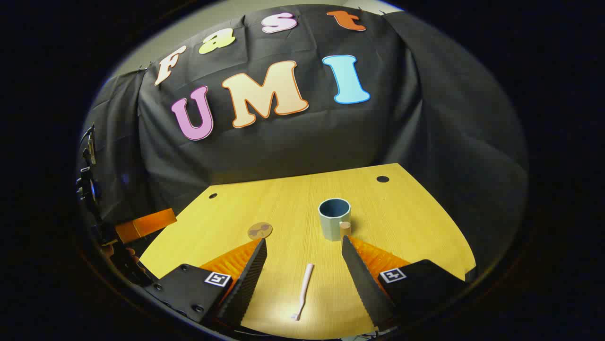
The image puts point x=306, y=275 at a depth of 0.262 meters.
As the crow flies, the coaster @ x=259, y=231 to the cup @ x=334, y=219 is 0.257 meters.
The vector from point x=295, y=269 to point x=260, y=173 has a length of 0.572 meters.
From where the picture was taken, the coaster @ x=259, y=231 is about 0.431 meters away.
